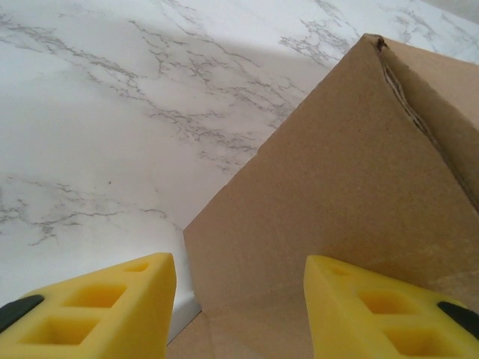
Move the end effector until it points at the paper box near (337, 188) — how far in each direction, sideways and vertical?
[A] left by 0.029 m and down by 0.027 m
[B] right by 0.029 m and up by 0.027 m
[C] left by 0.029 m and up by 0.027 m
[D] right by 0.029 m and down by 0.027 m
B
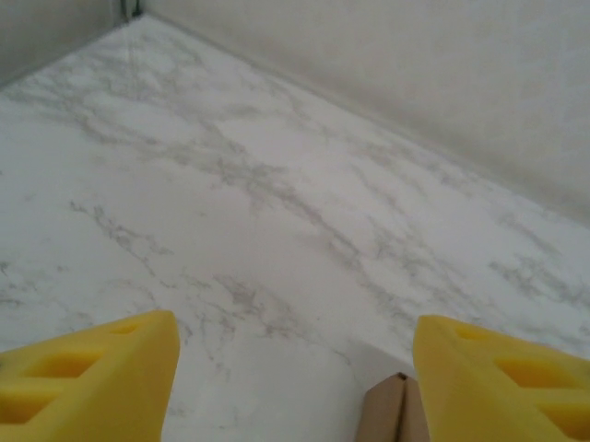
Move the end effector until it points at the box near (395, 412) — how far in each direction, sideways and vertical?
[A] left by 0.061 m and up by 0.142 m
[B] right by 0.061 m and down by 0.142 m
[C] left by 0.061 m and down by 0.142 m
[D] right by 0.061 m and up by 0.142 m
B
